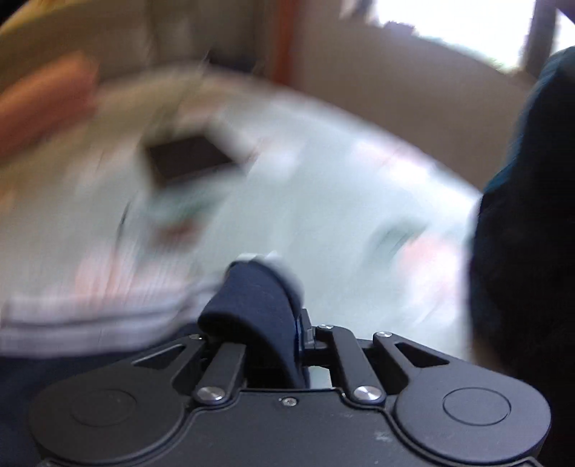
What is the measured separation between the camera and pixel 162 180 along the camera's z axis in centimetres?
42.5

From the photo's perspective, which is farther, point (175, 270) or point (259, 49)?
point (259, 49)

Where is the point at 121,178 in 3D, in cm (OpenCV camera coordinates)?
(-32.1, -14.0, 42.1)

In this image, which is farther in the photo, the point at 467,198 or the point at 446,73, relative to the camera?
the point at 446,73

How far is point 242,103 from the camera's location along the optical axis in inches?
30.67

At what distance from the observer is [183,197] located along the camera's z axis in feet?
1.305

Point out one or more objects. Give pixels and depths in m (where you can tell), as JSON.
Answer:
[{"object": "dark blue cloth", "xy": [259, 301]}, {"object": "pale cover", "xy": [341, 215], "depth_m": 0.415}]

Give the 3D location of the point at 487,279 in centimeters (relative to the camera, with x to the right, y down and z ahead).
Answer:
(26.3, 3.6, 28.7)

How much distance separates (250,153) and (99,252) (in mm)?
349

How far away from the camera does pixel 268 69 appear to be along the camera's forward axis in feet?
4.745

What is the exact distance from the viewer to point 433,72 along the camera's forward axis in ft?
3.156

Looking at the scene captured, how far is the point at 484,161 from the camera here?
3.377ft

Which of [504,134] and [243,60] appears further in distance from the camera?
[243,60]

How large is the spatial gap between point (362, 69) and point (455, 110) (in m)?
0.554

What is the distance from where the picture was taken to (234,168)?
1.547 ft

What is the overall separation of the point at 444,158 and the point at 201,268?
136.5 centimetres

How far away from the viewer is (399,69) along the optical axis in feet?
3.508

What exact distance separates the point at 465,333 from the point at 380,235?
19.5 cm
